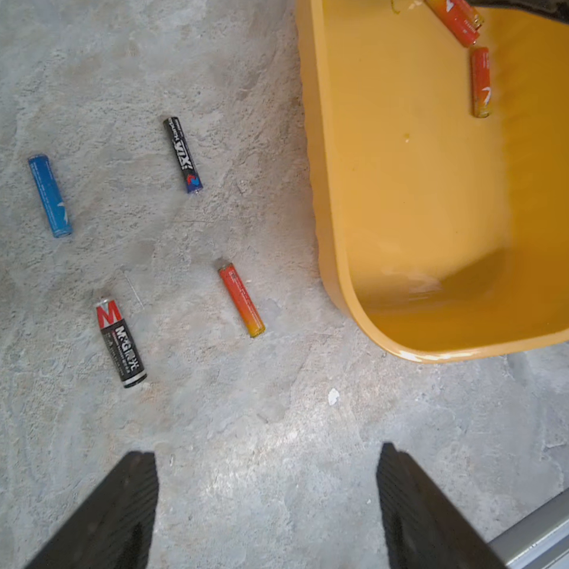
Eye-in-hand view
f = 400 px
Prompt: What is the lateral distance, with direction, from the gripper tips to the blue battery at (39,162)? (Unit: inches) Reply in plain English.
Response: It's 5 inches left.

Prompt: What is the lateral distance, with direction, from the gripper tips to the black battery at (114,328)? (Unit: inches) Reply in plain English.
Response: It's 3 inches left.

Prompt: What is the lateral distance, with direction, from the gripper tips to the shallow yellow plastic storage box at (465,212)? (Unit: inches) Reply in plain English.
Response: It's 5 inches right.

Prompt: What is the lateral distance, with direction, from the gripper tips to the orange-red battery at (228,273)? (Unit: inches) Reply in plain English.
Response: It's 1 inch left.

